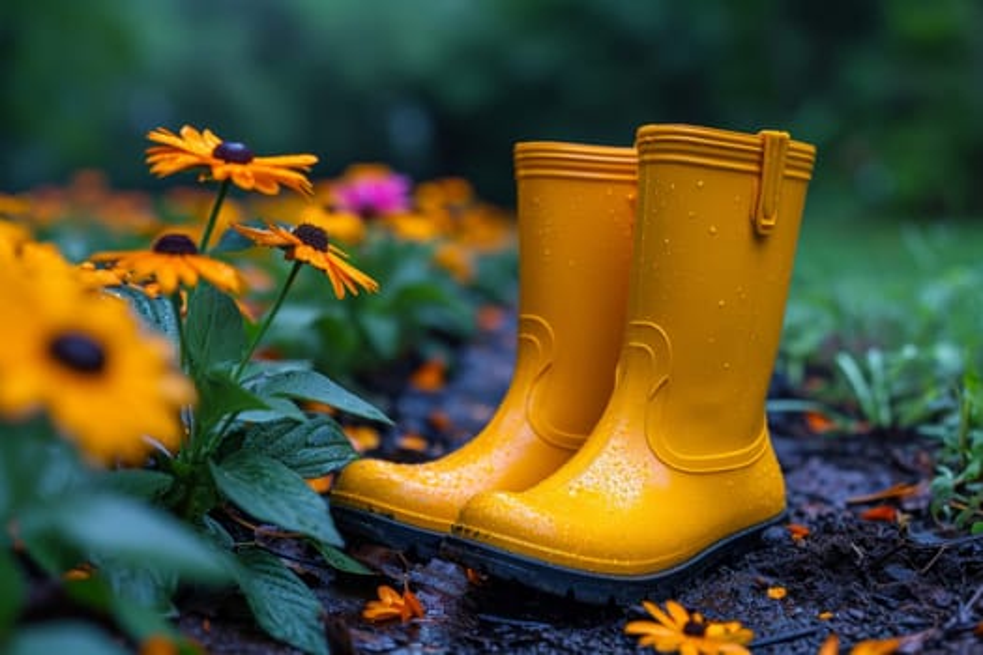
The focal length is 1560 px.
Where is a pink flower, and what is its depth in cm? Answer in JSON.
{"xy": [371, 191], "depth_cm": 138.1}
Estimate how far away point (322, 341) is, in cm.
129.5
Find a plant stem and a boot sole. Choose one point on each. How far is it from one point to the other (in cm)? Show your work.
Plant stem: at (268, 319), depth ≈ 74.3 cm
Boot sole: at (598, 581), depth ≈ 76.9 cm
Offset in the image plane ≈ 20.5 cm
Depth offset = 76.9 - 74.3 = 2.6 cm
Distance = sqrt(offset in the image plane^2 + depth offset^2) = sqrt(20.5^2 + 2.6^2) = 20.7 cm
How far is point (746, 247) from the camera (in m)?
0.833
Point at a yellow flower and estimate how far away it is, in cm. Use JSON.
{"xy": [227, 161], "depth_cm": 71.6}
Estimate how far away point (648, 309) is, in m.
0.838
